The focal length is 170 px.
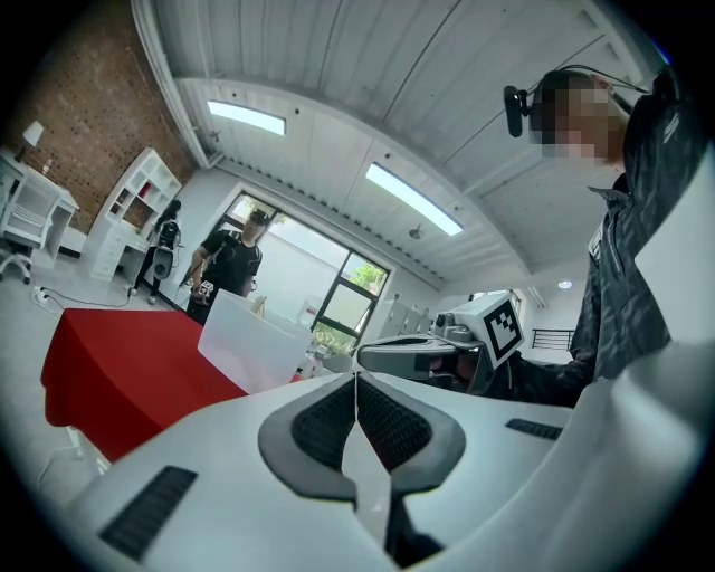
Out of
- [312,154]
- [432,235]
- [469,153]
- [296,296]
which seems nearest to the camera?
[469,153]

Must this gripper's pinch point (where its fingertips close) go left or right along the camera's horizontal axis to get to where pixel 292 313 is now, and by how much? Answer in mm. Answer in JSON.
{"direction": "left", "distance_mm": 1300}

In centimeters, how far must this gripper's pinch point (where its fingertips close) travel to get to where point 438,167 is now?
204.0

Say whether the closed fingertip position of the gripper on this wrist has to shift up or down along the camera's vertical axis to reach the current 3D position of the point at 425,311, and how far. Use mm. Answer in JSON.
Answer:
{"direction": "down", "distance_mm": 420}

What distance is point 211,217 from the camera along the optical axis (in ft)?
8.430

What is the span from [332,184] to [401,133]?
145.5 cm

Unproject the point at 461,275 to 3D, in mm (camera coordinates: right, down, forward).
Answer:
(2243, -239, 3293)

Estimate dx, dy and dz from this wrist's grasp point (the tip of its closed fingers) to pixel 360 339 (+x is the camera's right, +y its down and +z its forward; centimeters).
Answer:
(4.1, 106.9, 337.4)

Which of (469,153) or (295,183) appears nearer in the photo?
(469,153)

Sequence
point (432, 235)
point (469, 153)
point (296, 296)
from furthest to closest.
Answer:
point (296, 296), point (432, 235), point (469, 153)

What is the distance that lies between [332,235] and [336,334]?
206.9 centimetres

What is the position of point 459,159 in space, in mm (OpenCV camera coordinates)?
(1060, -1331, 1348)

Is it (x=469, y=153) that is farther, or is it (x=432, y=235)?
(x=432, y=235)

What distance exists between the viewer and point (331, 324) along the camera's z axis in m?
3.347

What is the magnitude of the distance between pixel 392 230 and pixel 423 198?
4.573 feet

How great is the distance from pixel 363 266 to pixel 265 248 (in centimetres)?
209.9

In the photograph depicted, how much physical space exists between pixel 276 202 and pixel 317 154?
1.543m

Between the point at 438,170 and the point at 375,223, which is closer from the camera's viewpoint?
the point at 438,170

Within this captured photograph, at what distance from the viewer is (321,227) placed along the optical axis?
3302 mm

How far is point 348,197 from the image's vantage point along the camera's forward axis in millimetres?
2655

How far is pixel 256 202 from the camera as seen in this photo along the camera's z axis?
123.97 inches

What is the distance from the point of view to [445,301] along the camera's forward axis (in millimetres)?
3865

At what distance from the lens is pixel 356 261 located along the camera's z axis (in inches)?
142.58

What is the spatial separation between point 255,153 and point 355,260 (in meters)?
2.898

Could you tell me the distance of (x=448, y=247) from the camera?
2.740m

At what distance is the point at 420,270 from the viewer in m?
3.645

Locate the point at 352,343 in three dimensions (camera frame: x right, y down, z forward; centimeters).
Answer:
(-11.7, 120.8, 344.1)
